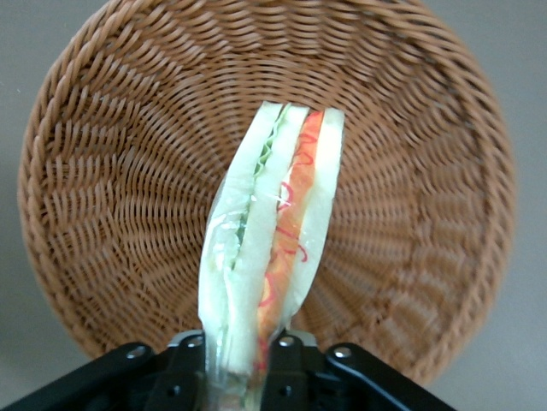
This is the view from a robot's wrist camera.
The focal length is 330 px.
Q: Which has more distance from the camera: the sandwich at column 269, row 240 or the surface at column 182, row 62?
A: The surface at column 182, row 62 is further.
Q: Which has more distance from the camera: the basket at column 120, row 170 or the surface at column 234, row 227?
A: The basket at column 120, row 170 is further.
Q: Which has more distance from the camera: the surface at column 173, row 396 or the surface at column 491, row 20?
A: The surface at column 491, row 20 is further.
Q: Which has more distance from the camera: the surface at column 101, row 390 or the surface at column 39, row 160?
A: The surface at column 39, row 160 is further.
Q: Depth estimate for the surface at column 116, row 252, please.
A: Roughly 24.6 cm from the viewpoint.
